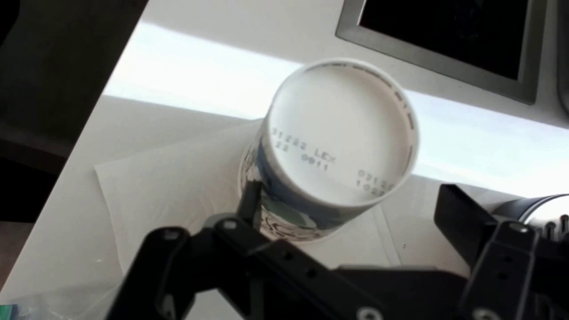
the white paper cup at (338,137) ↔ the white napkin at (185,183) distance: 14.6 cm
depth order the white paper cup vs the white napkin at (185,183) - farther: the white napkin
